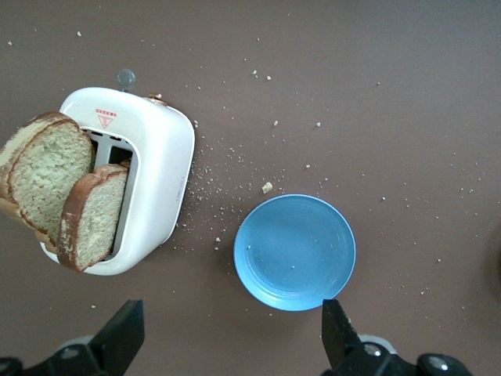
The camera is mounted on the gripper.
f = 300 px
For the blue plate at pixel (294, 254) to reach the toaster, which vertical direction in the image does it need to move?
up

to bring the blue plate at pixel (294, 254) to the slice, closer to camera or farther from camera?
closer

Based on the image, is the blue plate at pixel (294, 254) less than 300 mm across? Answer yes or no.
yes

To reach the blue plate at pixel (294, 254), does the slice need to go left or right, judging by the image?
right

